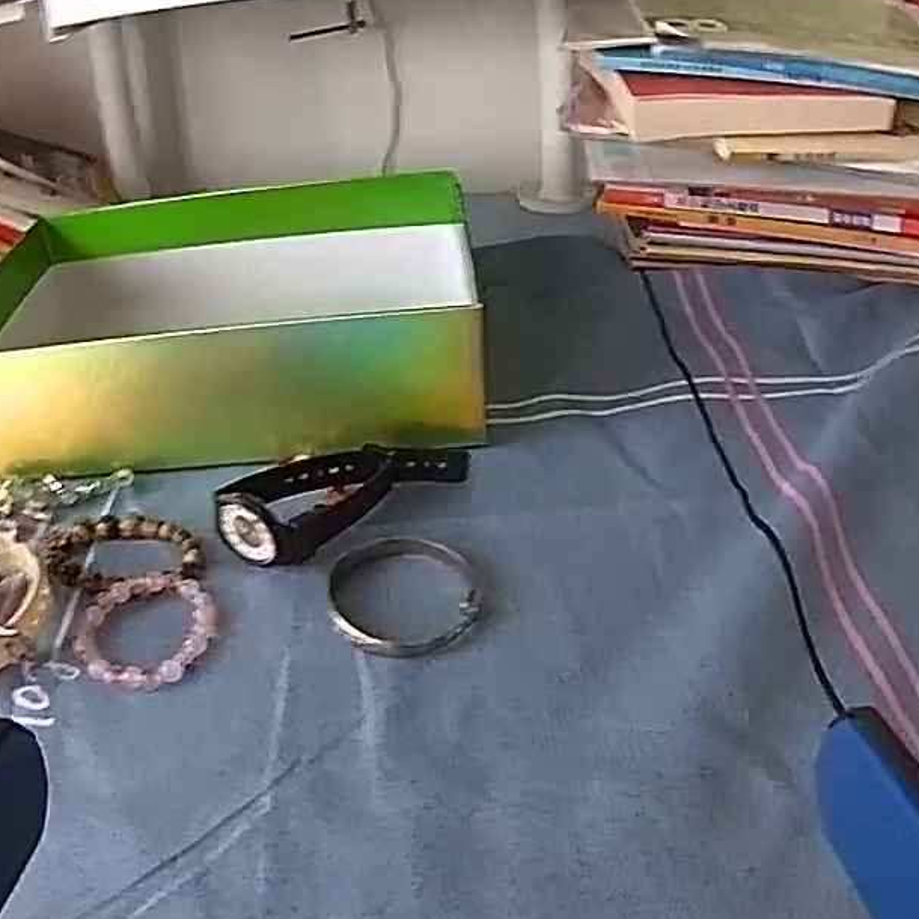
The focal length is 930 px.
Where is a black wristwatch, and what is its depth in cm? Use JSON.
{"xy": [351, 481], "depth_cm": 41.1}
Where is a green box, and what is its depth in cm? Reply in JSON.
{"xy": [300, 270], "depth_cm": 57.3}
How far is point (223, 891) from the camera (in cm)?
25.1
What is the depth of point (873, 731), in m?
0.095
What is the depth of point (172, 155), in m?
0.750
